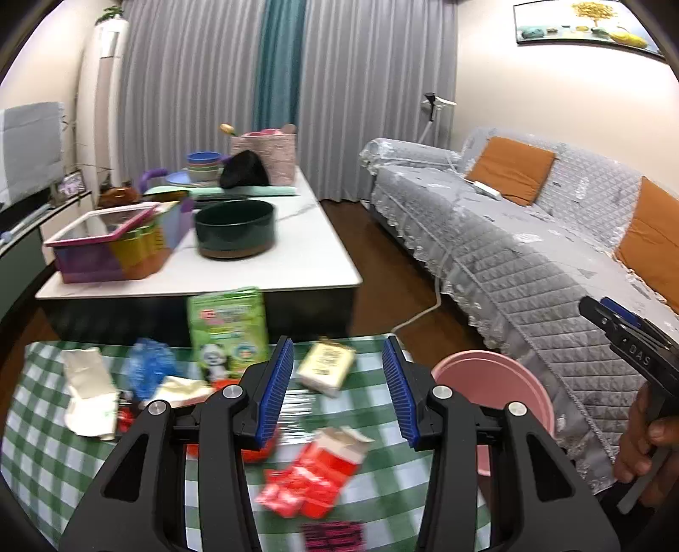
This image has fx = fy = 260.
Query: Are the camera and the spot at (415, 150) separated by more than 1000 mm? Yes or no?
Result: Yes
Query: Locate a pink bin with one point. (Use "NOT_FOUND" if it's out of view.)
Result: (488, 361)
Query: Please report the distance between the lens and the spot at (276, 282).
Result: 334 mm
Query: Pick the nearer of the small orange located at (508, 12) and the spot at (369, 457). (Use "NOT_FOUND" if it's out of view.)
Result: NOT_FOUND
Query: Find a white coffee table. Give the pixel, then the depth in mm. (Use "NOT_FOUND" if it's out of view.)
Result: (297, 263), 378 mm
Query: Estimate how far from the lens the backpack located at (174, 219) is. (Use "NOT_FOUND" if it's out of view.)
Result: NOT_FOUND
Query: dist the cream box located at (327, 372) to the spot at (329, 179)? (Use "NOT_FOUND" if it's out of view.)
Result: 2021 mm
